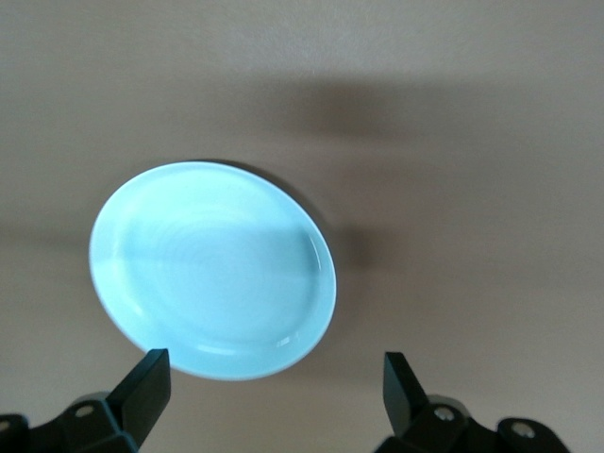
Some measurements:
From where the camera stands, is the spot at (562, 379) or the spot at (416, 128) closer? the spot at (416, 128)
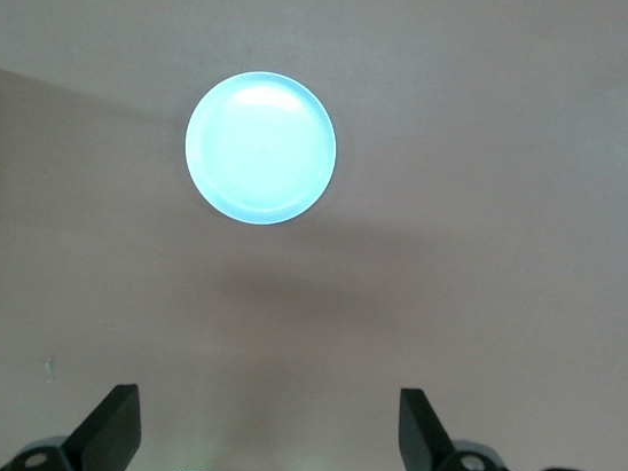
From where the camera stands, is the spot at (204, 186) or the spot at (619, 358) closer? the spot at (204, 186)
